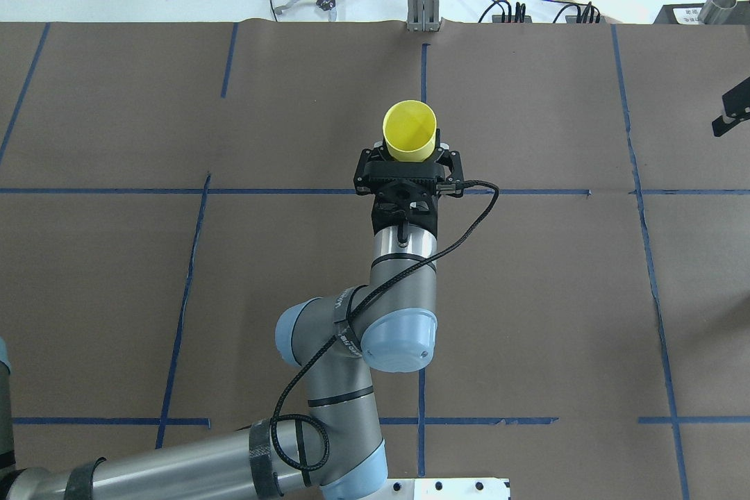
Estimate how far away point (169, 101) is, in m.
0.97
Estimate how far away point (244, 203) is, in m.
0.89
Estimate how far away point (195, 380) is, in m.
0.77
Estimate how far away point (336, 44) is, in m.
1.02
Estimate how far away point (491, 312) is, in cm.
82.0
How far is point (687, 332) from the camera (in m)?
0.81
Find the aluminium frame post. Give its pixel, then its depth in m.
(423, 15), 0.992 m
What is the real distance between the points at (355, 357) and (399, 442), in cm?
26.9
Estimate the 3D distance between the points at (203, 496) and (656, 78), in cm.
103.5
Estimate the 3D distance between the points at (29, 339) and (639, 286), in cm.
101.6
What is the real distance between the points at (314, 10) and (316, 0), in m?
0.03
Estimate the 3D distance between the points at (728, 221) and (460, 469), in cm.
64.5
